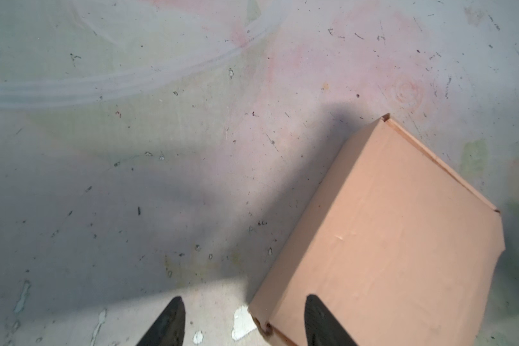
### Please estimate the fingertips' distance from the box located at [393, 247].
~4.1 in

